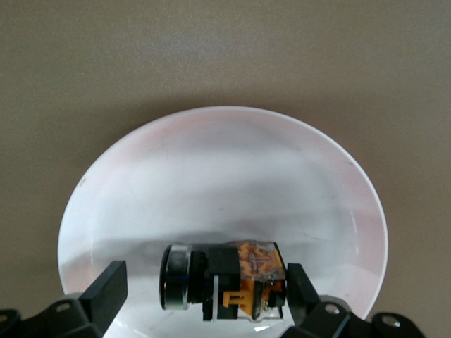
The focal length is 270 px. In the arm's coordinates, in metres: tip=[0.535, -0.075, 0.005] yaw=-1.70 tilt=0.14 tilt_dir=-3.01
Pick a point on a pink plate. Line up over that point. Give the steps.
Pink plate: pixel (226, 176)
Spot straight below the gripper: (209, 269)
Offset right in the image ≈ 0.011 m
Offset up in the image ≈ 0.057 m
Image right, in the arm's axes = (cos(yaw), sin(yaw)) = (cos(-1.70), sin(-1.70)) = (-0.129, -0.992)
Image up, in the arm's axes = (-sin(yaw), cos(yaw)) = (0.992, -0.129)
Move = offset right × image right + offset up × image up = 0.011 × (-0.129, -0.992) + 0.057 × (0.992, -0.129) = (0.055, -0.018) m
New position = tip + move = (0.535, -0.075) + (0.055, -0.018) = (0.590, -0.093) m
Length of the move = √(0.055² + (-0.018)²) = 0.058 m
Lined up already (within 0.02 m)? 0.058 ≥ 0.02, so no
